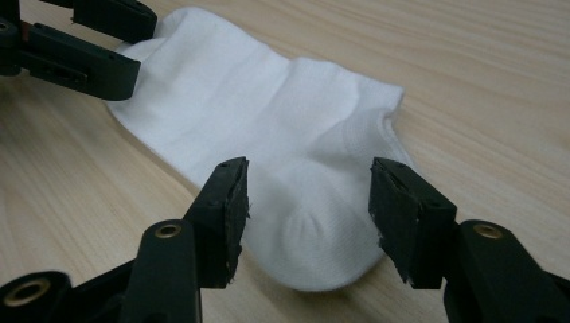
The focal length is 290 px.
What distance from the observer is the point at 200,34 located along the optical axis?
0.160 meters

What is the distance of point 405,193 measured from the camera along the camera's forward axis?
0.235 feet

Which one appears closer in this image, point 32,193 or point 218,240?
point 218,240

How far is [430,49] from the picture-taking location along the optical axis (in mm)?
157

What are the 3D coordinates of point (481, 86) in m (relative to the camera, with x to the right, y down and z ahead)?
(0.096, -0.036, 0.140)

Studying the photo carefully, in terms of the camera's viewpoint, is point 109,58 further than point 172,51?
No

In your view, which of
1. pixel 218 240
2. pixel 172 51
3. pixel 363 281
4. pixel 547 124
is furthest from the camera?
pixel 172 51

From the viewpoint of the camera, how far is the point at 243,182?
3.45 inches

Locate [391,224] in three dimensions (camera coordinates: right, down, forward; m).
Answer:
(0.028, 0.017, 0.077)

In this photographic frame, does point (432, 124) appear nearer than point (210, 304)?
No

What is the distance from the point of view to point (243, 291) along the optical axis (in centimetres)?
10.8

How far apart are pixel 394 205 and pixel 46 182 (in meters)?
0.165

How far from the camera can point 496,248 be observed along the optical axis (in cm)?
5.9

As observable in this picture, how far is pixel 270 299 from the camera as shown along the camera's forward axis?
0.346 feet

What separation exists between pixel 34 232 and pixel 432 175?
178 mm

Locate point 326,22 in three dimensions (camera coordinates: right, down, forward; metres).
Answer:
(0.026, -0.086, 0.180)

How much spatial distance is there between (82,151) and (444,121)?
0.596ft

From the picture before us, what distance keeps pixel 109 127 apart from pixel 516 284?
180mm

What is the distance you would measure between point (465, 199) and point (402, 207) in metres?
0.059

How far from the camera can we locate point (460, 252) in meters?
0.061

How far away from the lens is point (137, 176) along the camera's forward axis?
140 mm

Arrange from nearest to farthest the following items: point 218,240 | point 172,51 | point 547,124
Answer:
point 218,240 < point 547,124 < point 172,51

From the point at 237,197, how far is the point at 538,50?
0.170 m
